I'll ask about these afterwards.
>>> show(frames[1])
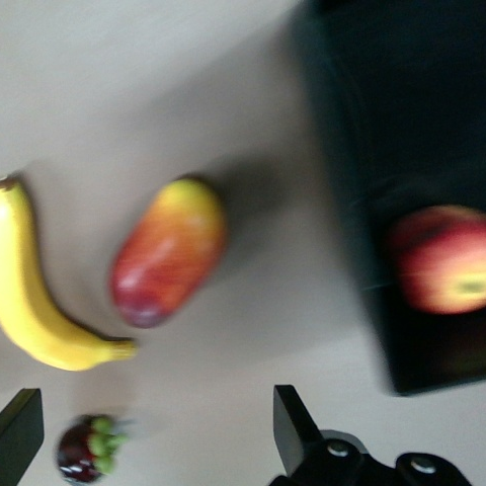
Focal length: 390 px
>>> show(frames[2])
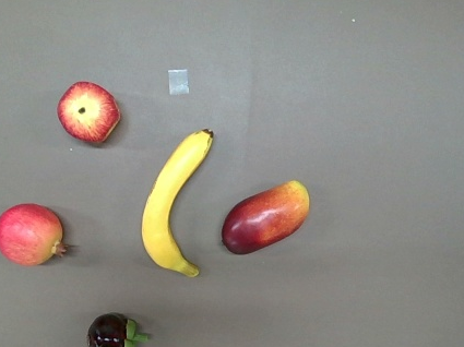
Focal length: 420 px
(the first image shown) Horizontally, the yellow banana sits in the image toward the left.
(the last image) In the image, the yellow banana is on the left.
